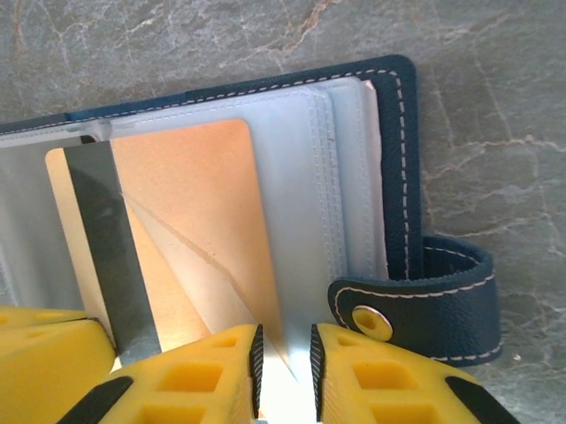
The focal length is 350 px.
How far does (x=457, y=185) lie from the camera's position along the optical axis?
78 mm

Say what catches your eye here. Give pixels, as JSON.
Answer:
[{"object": "clear sleeve", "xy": [301, 177]}]

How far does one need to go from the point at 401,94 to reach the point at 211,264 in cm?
6.2

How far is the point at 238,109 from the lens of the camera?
3.28 inches

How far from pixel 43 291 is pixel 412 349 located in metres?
0.131

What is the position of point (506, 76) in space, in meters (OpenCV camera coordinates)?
(0.045, -0.027, 0.070)

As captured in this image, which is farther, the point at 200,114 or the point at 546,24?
the point at 200,114

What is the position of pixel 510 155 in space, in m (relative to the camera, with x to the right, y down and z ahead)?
(0.048, -0.011, 0.073)

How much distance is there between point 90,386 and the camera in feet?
0.294

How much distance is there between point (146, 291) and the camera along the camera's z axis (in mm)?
97

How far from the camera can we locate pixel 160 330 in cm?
10.0

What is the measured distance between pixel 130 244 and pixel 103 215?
1.0 cm

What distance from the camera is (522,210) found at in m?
0.075

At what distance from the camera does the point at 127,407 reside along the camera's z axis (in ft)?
0.181

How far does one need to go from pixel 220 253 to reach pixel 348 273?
3.4 centimetres

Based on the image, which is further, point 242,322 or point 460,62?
point 242,322

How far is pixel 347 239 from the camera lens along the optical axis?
3.19 inches
